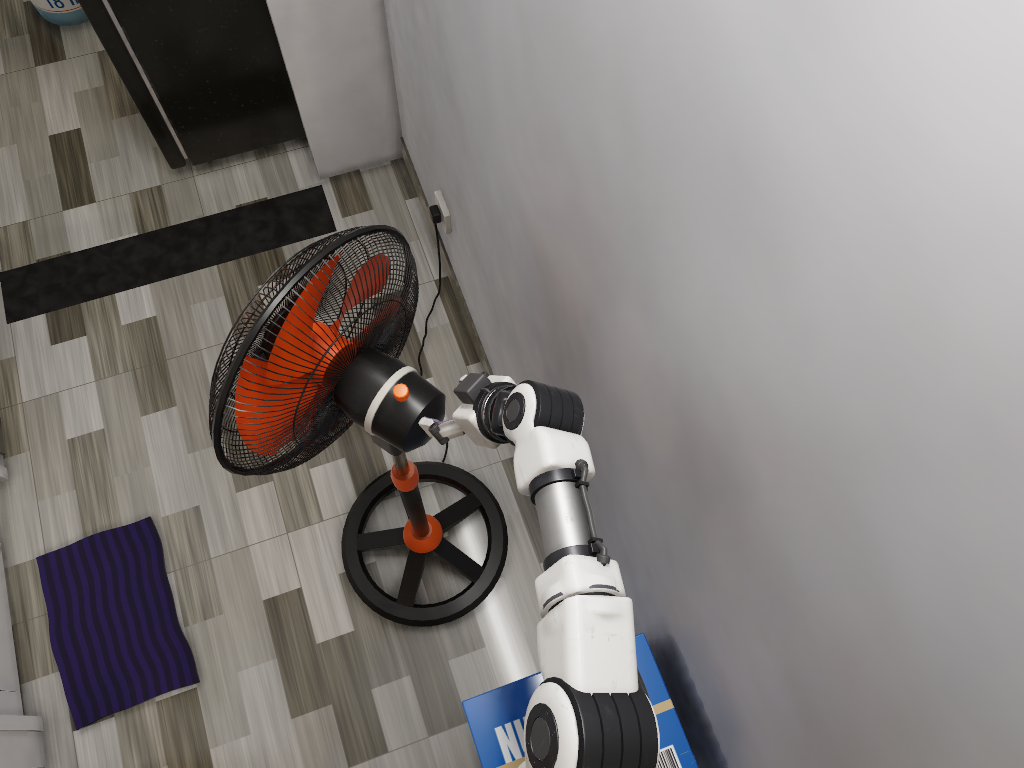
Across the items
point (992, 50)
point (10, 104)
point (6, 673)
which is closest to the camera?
point (992, 50)

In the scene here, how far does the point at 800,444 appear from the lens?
2.320 feet

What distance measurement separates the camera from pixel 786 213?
2.021ft

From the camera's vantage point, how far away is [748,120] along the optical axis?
627 millimetres

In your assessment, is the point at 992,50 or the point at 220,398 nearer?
the point at 992,50

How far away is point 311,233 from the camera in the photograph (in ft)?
8.488

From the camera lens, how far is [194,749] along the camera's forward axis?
2024 mm

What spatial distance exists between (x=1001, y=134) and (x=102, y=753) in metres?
2.249

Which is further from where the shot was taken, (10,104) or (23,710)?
(10,104)

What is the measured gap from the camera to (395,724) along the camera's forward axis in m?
2.058

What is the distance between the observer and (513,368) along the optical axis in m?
1.972

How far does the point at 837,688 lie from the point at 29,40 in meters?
3.169

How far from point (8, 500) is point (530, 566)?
4.577ft

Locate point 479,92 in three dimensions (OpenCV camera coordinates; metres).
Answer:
(-0.055, -0.495, 1.435)

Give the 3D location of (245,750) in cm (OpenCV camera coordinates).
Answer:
(-63.9, 87.9, 202.7)

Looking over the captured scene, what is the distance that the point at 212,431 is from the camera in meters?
1.136

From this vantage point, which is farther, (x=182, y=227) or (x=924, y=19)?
(x=182, y=227)

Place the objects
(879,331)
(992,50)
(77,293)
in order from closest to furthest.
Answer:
(992,50) → (879,331) → (77,293)

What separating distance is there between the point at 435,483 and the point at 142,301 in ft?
3.389

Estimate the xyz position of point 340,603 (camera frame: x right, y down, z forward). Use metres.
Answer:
(-0.439, 0.562, 2.165)

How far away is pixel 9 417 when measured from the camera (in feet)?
7.653

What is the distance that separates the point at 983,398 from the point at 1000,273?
0.078m

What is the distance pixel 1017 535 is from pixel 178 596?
6.820 ft
